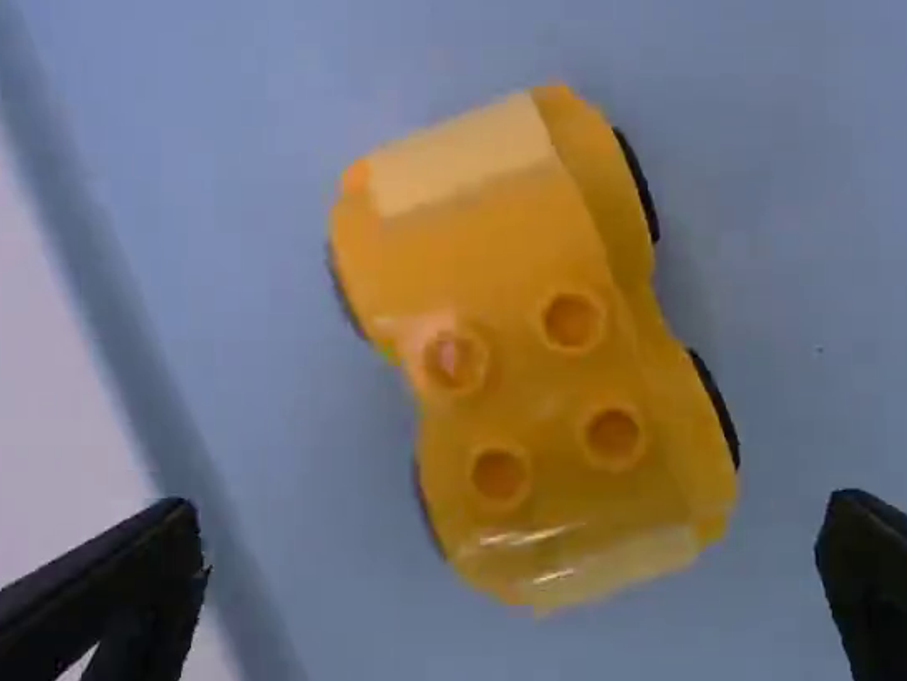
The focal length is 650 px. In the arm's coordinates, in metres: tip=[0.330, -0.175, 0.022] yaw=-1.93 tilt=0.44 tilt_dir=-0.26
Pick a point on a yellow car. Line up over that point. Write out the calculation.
Yellow car: at (524, 354)
Going straight down, the gripper lands at: (515, 515)
Gap right in the image ≈ 0.001 m
Gap up in the image ≈ 0.025 m
Image right, in the arm's axes = (cos(yaw), sin(yaw)) = (cos(-1.93), sin(-1.93)) = (-0.352, -0.936)
Image up, in the arm's axes = (-sin(yaw), cos(yaw)) = (0.936, -0.352)
Move = gap right × image right + gap up × image up = 0.001 × (-0.352, -0.936) + 0.025 × (0.936, -0.352) = (0.023, -0.010) m
Target = tip + move = (0.330, -0.175) + (0.023, -0.010) = (0.353, -0.185) m
Distance to move = √(0.023² + (-0.010)²) = 0.025 m
Lined up to begin with (within 0.02 m)? 0.025 ≥ 0.02, so no
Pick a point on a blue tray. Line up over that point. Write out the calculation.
Blue tray: at (872, 220)
Going straight down, the gripper lands at: (515, 515)
Gap right in the image ≈ 0.078 m
Gap up in the image ≈ 0.049 m
Image right, in the arm's axes = (cos(yaw), sin(yaw)) = (cos(-1.93), sin(-1.93)) = (-0.352, -0.936)
Image up, in the arm's axes = (-sin(yaw), cos(yaw)) = (0.936, -0.352)
Move = gap right × image right + gap up × image up = 0.078 × (-0.352, -0.936) + 0.049 × (0.936, -0.352) = (0.018, -0.090) m
Target = tip + move = (0.330, -0.175) + (0.018, -0.090) = (0.348, -0.265) m
Distance to move = √(0.018² + (-0.090)²) = 0.092 m
Lined up to begin with (within 0.02 m)? 0.092 ≥ 0.02, so no
